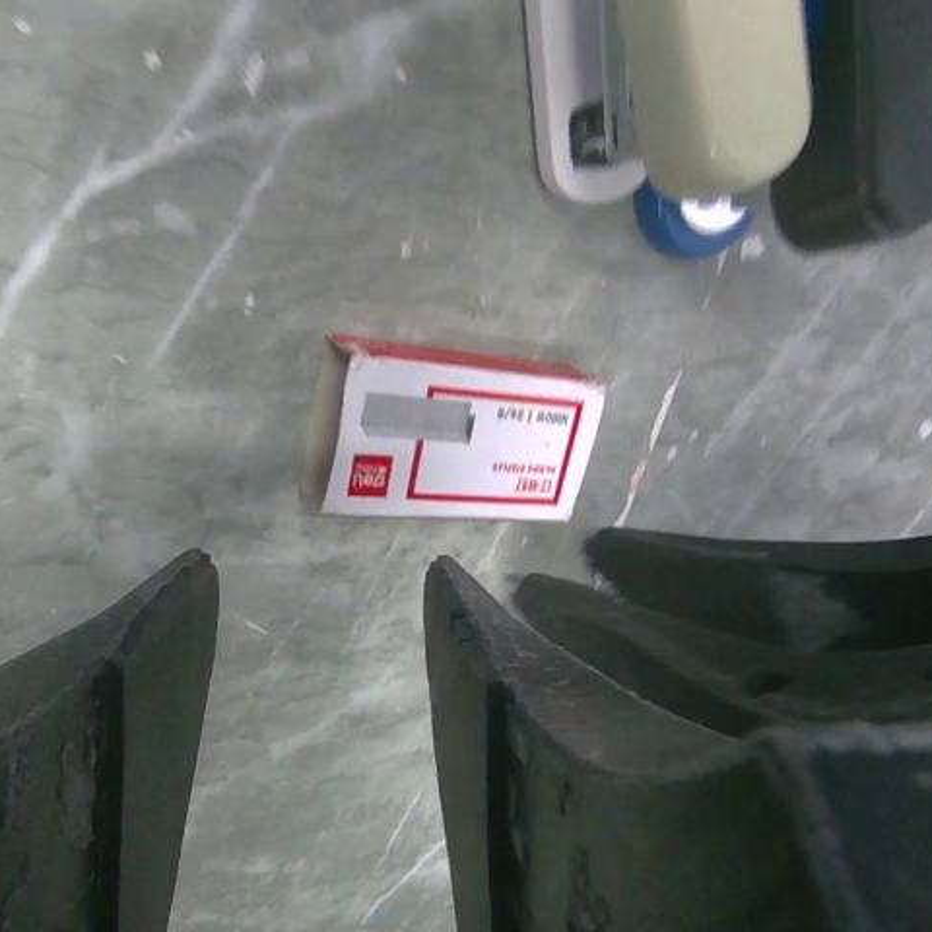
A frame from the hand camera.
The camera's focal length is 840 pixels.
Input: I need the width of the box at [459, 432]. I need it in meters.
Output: Around 0.039 m.
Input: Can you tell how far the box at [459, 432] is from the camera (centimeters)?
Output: Around 19.3 cm.
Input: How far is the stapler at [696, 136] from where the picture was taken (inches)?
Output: Around 5.9 in.
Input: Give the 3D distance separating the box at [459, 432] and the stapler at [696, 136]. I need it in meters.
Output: Around 0.077 m.
